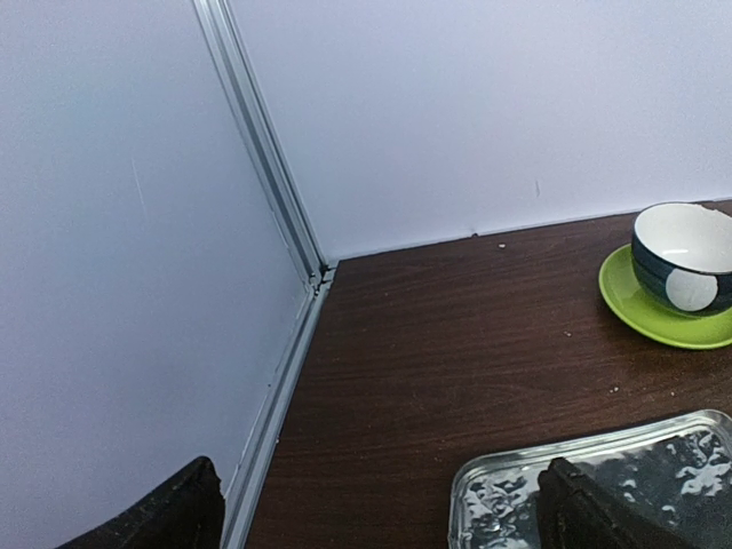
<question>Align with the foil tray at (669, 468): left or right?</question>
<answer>right</answer>
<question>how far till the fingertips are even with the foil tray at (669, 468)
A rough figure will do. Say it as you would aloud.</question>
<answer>four centimetres</answer>
